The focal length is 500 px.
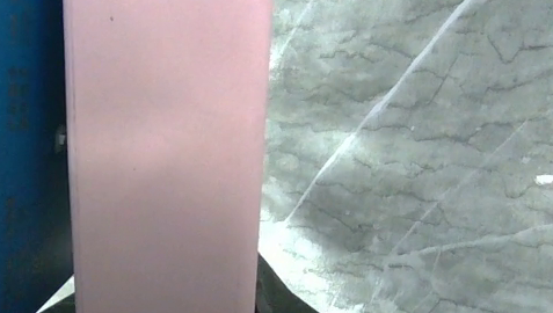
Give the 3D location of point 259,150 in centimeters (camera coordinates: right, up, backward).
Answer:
(-0.3, 0.1, -6.8)

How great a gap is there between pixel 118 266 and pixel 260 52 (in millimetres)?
35

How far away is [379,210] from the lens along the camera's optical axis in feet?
0.548

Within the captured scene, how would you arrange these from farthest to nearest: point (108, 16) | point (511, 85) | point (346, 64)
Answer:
point (346, 64), point (511, 85), point (108, 16)

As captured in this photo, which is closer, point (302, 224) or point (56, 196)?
point (56, 196)

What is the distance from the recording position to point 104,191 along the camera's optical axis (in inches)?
2.58

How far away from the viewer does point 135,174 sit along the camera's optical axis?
2.58 inches

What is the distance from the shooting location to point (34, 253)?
0.071 meters

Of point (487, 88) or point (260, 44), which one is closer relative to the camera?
point (260, 44)

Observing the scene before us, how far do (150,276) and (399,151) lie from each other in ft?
0.364

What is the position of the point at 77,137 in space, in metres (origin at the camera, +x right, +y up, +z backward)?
(-0.026, 0.003, -0.064)

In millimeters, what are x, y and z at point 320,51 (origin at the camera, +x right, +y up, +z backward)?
(14, 35, -175)

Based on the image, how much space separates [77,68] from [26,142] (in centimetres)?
1.3

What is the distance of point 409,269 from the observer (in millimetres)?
163

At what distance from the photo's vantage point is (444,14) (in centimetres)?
15.8

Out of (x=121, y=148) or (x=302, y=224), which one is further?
(x=302, y=224)

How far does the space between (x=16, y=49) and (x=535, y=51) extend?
0.135 m

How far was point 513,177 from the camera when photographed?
0.492 feet

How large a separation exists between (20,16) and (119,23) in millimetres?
12

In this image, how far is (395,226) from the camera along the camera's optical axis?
164 mm

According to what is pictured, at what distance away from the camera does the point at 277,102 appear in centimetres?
18.3

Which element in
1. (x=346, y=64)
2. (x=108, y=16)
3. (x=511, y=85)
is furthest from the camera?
(x=346, y=64)

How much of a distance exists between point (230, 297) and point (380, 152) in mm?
104
